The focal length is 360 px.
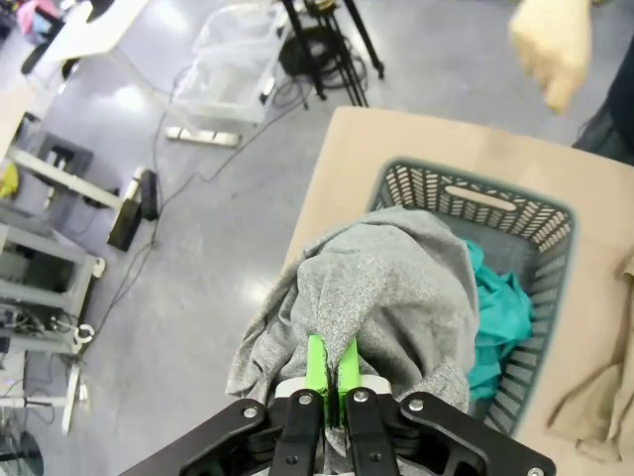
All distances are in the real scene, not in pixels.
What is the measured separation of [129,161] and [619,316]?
229.4 cm

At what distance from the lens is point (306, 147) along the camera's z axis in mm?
1583

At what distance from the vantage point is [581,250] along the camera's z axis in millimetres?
396

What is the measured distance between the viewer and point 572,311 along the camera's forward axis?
1.257 ft

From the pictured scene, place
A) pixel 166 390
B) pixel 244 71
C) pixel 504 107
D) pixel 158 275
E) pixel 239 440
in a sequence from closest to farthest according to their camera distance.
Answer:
pixel 239 440 < pixel 504 107 < pixel 166 390 < pixel 158 275 < pixel 244 71

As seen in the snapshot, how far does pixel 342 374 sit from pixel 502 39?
6.259 feet

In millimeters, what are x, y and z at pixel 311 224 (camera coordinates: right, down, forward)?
(-8, -24, 526)

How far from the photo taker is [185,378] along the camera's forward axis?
4.812 ft

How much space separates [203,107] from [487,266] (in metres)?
1.652

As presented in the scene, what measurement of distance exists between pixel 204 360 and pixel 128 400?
556 millimetres

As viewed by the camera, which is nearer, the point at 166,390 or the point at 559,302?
the point at 559,302

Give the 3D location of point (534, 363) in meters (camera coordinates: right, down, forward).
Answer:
(0.216, 0.122, 0.299)

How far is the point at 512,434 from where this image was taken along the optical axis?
0.276 m

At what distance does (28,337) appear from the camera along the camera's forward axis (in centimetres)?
137.0

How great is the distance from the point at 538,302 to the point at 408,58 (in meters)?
1.548

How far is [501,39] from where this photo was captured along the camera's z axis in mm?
1425

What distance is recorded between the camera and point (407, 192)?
442mm

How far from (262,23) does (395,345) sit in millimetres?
2140

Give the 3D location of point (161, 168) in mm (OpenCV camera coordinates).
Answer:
(-853, -399, 1825)

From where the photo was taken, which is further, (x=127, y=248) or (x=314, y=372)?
(x=127, y=248)

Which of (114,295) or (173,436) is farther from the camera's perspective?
(114,295)

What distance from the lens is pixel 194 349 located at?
1.491m

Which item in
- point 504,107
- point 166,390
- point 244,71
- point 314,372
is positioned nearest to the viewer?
point 314,372
